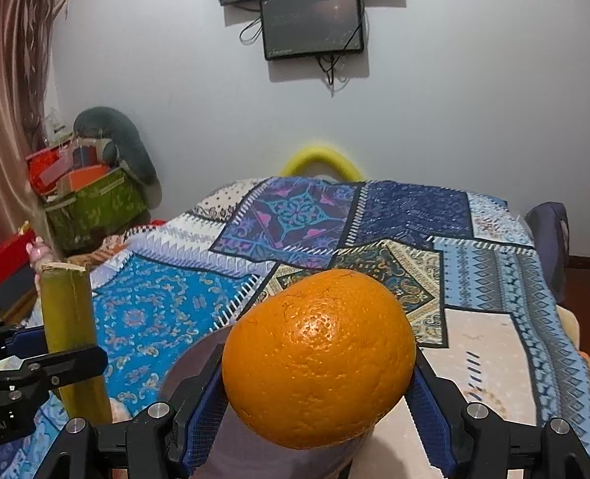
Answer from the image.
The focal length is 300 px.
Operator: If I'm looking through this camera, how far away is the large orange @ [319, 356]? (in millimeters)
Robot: 77 mm
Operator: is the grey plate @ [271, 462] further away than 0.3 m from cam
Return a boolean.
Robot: false
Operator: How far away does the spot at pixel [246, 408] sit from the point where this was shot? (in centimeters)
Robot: 8.0 cm
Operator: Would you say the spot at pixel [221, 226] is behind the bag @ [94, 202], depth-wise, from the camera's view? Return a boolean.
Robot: false
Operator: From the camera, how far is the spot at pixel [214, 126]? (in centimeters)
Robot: 133.8 cm
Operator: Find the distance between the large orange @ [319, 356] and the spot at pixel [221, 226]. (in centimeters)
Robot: 47.1 cm
